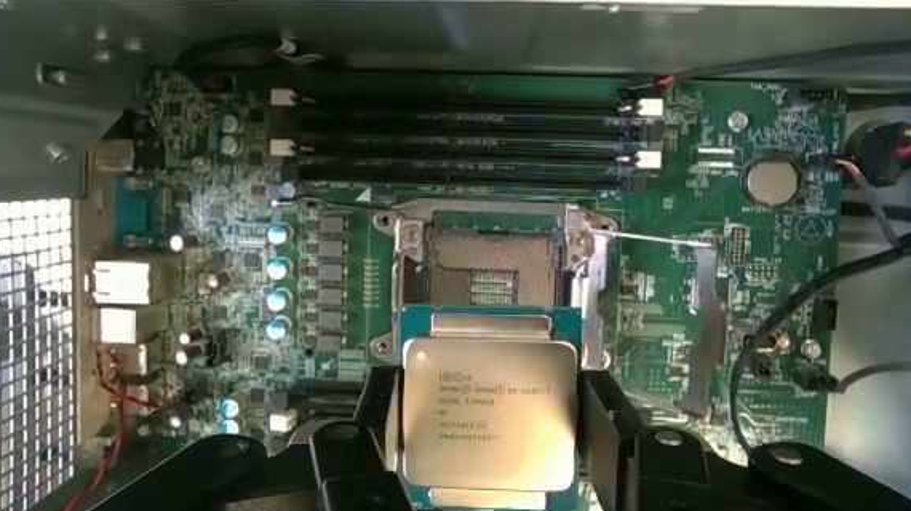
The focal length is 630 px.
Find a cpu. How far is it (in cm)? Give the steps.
Pixel: (488, 414)
Edge pixels: (480, 509), (484, 312)
Apparent span = √((484 − 480)² + (509 − 312)²) = 197 px
Physical span ≈ 4.4 cm
Depth = focal length × physical span / apparent span = 630 × 4.4 / 197 = 14.1 cm
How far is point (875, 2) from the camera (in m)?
0.114
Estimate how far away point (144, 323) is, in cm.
26.6
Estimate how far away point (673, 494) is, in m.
0.085
